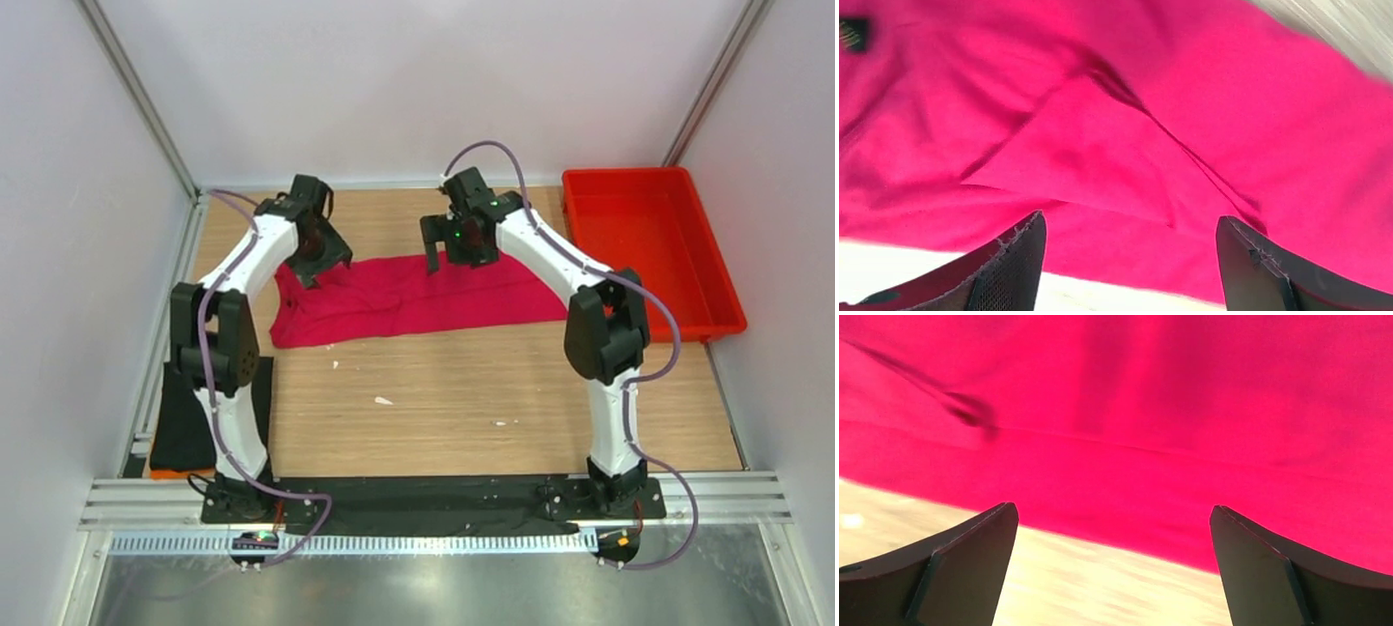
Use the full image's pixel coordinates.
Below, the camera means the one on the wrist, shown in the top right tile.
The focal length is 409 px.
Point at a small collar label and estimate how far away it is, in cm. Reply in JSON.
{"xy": [849, 32], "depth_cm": 16.7}
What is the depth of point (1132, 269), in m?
0.278
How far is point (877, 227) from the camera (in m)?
0.215
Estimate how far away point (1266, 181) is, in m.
0.262
